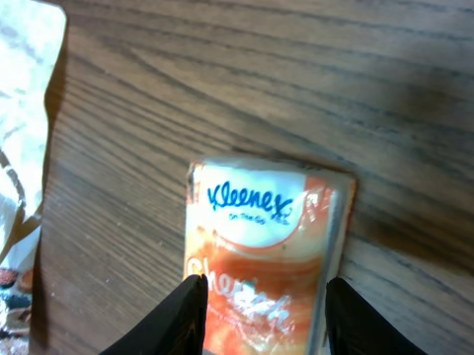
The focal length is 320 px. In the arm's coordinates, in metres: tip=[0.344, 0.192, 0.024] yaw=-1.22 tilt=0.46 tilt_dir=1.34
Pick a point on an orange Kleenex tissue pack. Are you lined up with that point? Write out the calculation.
Orange Kleenex tissue pack: pixel (268, 206)
Going straight down, the gripper lands at: (272, 288)
Error right in the image ≈ -0.002 m
Error up in the image ≈ 0.026 m
Image right, in the arm's axes = (cos(yaw), sin(yaw)) = (cos(-1.22), sin(-1.22)) = (0.344, -0.939)
Image up, in the arm's axes = (-sin(yaw), cos(yaw)) = (0.939, 0.344)
Move = error right × image right + error up × image up = -0.002 × (0.344, -0.939) + 0.026 × (0.939, 0.344) = (0.024, 0.011) m
Goal = tip + move = (0.344, 0.192) + (0.024, 0.011) = (0.368, 0.203) m
Length of the move = √(0.024² + 0.011²) = 0.026 m
Lined up (within 0.02 m)? 0.026 ≥ 0.02, so no
